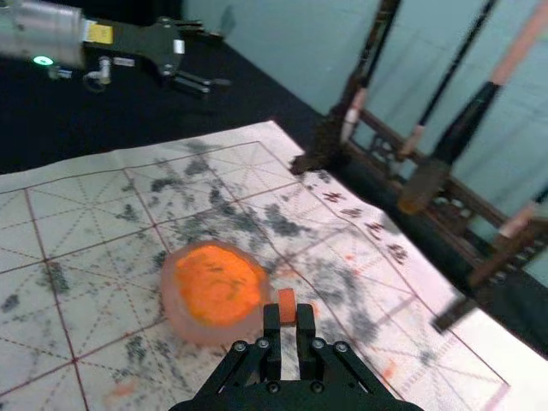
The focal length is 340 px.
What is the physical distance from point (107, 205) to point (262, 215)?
16.6 cm

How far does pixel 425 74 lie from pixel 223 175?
0.30 meters

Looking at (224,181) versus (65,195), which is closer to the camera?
(65,195)

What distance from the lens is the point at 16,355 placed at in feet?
0.78

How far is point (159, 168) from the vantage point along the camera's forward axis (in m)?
0.41

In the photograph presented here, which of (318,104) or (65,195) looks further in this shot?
(318,104)

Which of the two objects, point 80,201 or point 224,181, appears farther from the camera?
point 224,181

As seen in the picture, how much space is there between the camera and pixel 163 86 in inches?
13.87

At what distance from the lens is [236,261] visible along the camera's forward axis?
0.31 metres

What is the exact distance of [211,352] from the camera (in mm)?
265

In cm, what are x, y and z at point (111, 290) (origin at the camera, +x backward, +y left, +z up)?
(-28.5, 13.6, -7.2)

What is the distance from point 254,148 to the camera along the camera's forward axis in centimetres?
48.4

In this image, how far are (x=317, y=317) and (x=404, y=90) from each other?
348mm

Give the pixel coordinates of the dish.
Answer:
[215, 290]

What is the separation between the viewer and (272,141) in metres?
0.51

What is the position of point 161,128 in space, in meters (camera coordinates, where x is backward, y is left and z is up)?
(-0.473, 0.155, 0.108)

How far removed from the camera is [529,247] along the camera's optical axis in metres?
0.27

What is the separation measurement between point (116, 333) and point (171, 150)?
0.25 m
